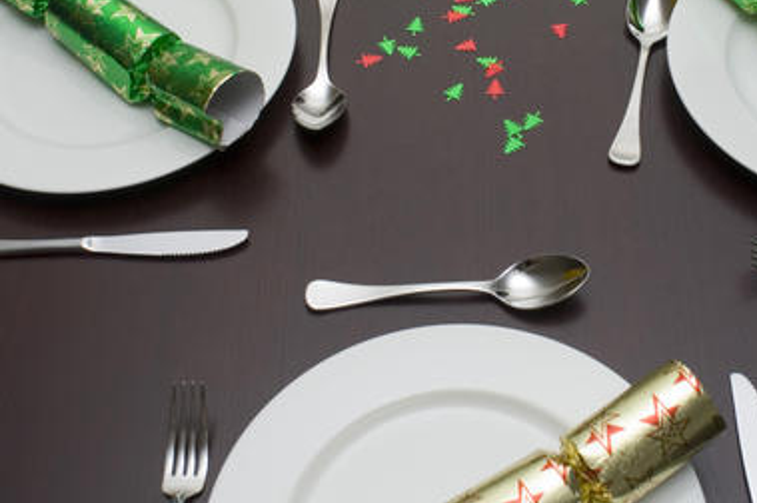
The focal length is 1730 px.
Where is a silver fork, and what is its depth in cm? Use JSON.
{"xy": [178, 494], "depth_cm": 93.4}
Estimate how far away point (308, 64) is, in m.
1.161
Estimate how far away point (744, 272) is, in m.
1.029
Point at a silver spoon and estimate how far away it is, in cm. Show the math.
Location: (506, 286)
Opposite edges: (306, 298), (588, 276)
Apparent size = sqrt((588 - 306)^2 + (298 - 276)^2) = 283 px
Physical size ≈ 16.6 cm
Distance = focal length * physical size / apparent size = 1730 * 16.6 / 283 = 101.5 cm
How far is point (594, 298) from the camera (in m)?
1.021
